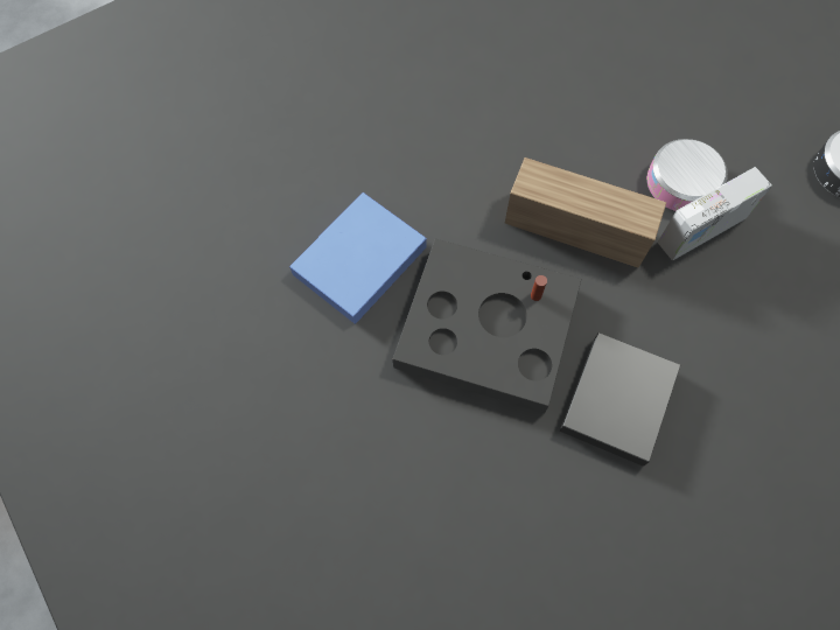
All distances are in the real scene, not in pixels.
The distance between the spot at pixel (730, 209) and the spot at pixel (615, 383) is 22.6 cm.
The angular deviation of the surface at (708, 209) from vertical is 90°.
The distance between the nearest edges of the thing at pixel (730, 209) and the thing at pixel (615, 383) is 12.7 cm.
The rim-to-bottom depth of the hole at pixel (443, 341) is 0.8 cm.
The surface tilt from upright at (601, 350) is 90°.
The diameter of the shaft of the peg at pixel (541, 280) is 1.2 cm.
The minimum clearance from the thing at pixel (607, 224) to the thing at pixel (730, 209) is 1.2 cm.
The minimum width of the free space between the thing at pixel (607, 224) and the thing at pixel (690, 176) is 3.8 cm.
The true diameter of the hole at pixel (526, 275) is 1.1 cm.
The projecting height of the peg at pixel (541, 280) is 3.9 cm.
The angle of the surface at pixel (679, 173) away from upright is 90°.
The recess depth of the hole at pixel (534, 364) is 0.9 cm.
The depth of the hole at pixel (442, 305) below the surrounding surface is 1.0 cm.
